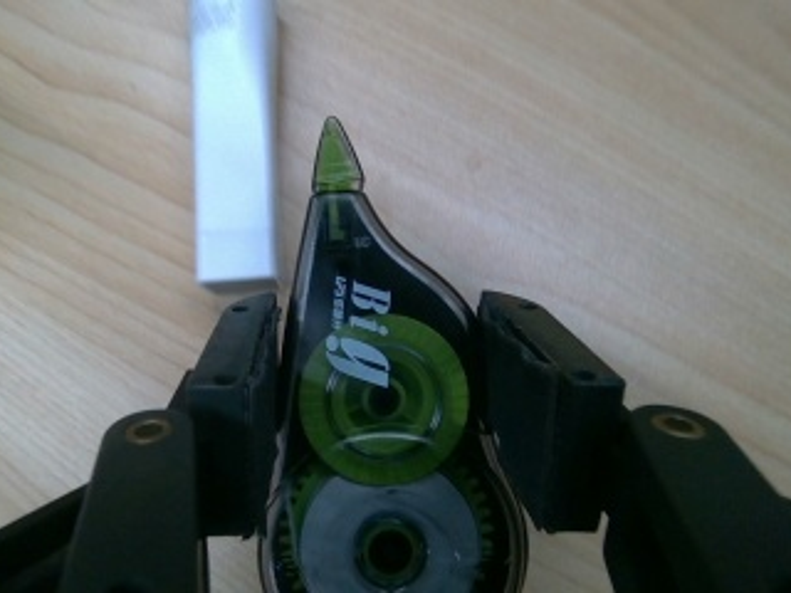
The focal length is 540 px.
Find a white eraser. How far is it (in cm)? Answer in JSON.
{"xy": [233, 137], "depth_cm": 13.0}
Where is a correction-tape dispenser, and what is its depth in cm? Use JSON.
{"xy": [374, 408], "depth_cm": 8.8}
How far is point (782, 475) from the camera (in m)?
0.14
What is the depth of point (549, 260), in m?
0.15
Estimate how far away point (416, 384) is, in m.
0.09
